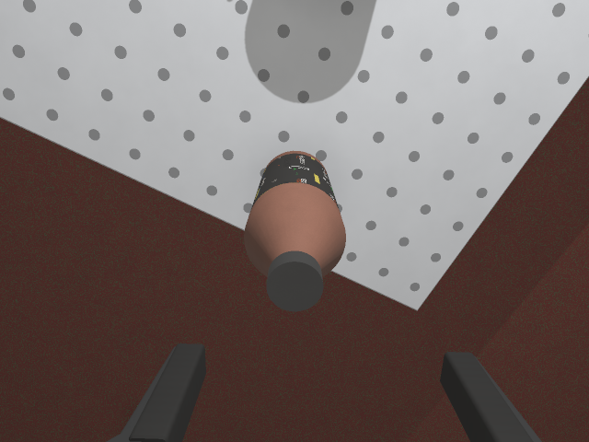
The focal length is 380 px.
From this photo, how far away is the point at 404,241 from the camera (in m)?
0.414

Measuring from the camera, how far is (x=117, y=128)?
37.3 centimetres

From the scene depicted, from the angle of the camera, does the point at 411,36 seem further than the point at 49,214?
No

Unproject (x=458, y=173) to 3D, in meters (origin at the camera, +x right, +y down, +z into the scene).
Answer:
(0.167, -0.048, 0.388)

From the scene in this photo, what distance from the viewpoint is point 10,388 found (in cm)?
147.0

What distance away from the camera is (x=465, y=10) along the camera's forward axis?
13.23 inches

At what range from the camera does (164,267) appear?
4.212 feet

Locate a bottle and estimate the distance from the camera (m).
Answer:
(294, 229), 0.224 m

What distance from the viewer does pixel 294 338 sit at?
1384 mm

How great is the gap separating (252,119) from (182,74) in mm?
76

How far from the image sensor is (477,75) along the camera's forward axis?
35.5cm

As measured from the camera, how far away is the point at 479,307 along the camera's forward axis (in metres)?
1.335

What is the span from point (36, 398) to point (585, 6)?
1.923 m

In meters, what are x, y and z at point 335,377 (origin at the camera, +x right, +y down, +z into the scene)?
(0.156, 0.592, 1.446)

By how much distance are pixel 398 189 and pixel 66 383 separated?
62.63 inches

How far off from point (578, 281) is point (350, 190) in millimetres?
1304

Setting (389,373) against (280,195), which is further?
(389,373)

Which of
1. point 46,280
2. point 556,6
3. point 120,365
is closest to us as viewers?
point 556,6
